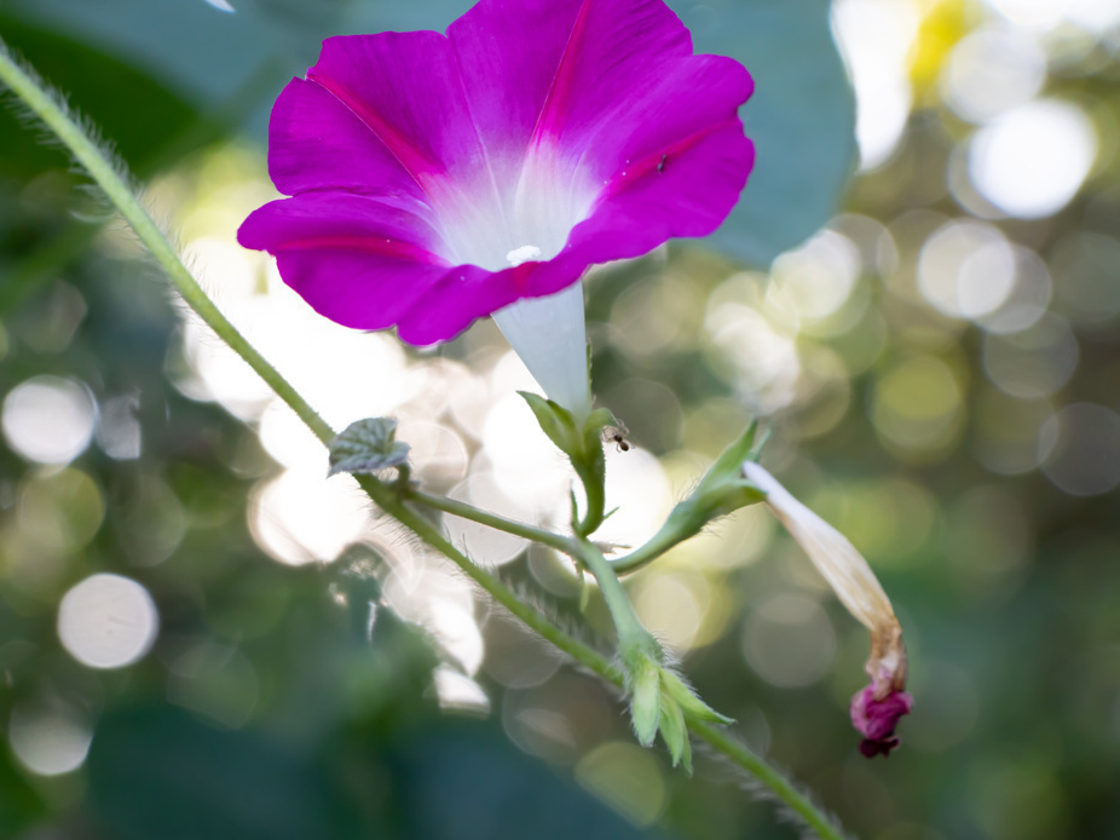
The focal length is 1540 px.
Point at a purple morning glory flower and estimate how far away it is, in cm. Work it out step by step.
Pixel: (501, 164)
Opposite edges: (243, 242), (749, 85)
Size in pixels = √((749 − 243)² + (242 − 85)²) = 530 px
Real size ≈ 6.0 cm
Distance = focal length × real size ÷ size in pixels = 1540 × 6.0 ÷ 530 = 17.4 cm
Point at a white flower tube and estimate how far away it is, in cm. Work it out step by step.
Pixel: (553, 345)
Opposite edges: (533, 299), (582, 419)
Size in pixels = √((582 − 533)² + (419 − 299)²) = 130 px
Real size ≈ 1.5 cm
Distance = focal length × real size ÷ size in pixels = 1540 × 1.5 ÷ 130 = 17.8 cm
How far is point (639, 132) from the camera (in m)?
0.17
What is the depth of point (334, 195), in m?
0.17
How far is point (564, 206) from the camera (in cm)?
18.3
